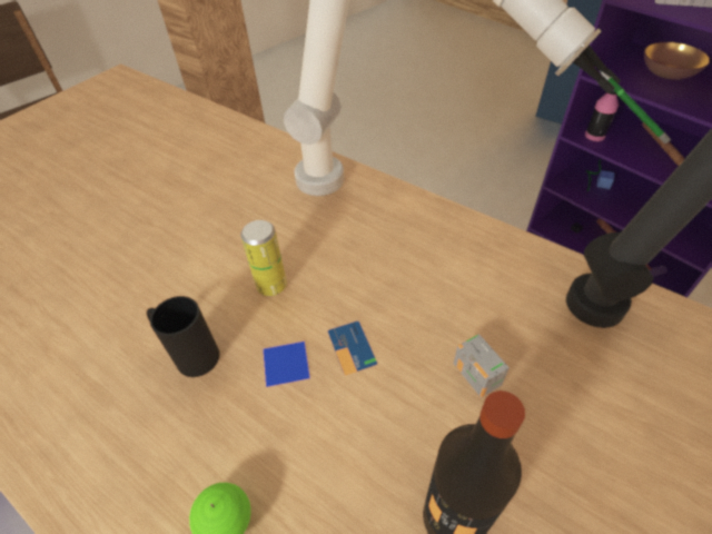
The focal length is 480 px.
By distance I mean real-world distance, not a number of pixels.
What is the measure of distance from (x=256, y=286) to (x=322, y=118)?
1.054ft

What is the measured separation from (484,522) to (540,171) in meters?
2.281

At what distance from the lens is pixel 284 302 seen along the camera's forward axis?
2.631 feet

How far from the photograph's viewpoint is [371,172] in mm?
1024

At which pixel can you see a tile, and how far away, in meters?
[286,364], 0.720 meters

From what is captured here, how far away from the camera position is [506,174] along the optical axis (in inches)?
96.19

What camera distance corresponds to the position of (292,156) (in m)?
1.074

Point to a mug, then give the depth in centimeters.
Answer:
(186, 344), 65.1 centimeters

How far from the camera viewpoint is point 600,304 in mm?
732

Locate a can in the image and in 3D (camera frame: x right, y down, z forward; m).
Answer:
(264,257), at (-0.142, -0.015, 0.734)

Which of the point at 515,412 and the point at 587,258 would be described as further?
the point at 587,258

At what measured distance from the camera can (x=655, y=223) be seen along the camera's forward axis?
61.3 cm

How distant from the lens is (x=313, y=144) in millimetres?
907

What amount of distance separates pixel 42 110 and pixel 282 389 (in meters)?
1.070

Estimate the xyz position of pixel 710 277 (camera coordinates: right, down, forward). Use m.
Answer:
(1.457, 0.043, 1.957)

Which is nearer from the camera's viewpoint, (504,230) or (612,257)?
(612,257)

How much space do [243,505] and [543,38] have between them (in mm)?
703

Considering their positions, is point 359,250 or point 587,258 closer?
point 587,258

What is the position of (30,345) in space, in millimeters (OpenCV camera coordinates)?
(-520, 125, 761)

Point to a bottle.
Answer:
[476,470]

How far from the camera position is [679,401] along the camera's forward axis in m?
0.665
